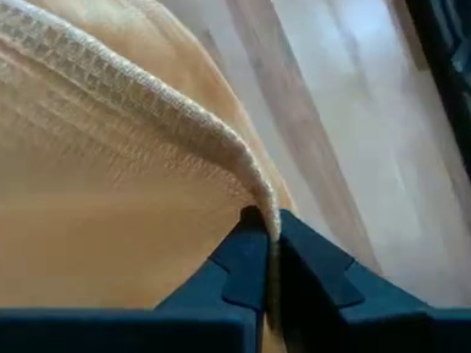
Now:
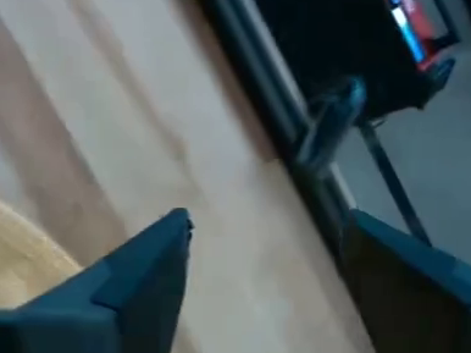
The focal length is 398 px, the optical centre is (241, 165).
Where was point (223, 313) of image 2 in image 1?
[376, 183]
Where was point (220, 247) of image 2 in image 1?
[378, 131]
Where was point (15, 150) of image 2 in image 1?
[247, 33]
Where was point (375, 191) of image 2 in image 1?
hidden
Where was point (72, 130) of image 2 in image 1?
[284, 22]
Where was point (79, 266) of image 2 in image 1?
[284, 126]
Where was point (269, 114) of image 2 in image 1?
[428, 26]
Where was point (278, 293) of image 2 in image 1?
[417, 177]
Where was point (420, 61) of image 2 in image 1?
out of view
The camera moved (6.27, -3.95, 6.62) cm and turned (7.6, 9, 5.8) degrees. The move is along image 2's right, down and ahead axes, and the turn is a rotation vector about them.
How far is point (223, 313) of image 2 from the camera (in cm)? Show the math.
Match in image 1: (376, 183)
Lens distortion: small
With the camera's turn undone = (376, 183) rotated by (-7.6, -9, -5.8) degrees = (314, 224)
Shift in x = 314 − 223 = 91 px
Pixels from centre = 314 − 241 = 73 px
Depth = (focal length × move right − pixels from centre × move ahead) ÷ shift = (398 × 6.27 − 73 × 6.62) ÷ 91 = (2495.46 − 483.26) ÷ 91 = 2012.2 ÷ 91 = 22.1 cm
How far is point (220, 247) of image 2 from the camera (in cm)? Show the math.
Match in image 1: (378, 131)
Lens distortion: small
With the camera's turn undone = (378, 131) rotated by (-7.6, -9, -5.8) degrees = (309, 174)
Shift in x = 309 − 220 = 89 px
Pixels from centre = 309 − 241 = 68 px
Depth = (focal length × move right − pixels from centre × move ahead) ÷ shift = (398 × 6.27 − 68 × 6.62) ÷ 89 = (2495.46 − 450.16) ÷ 89 = 2045.3 ÷ 89 = 23.0 cm
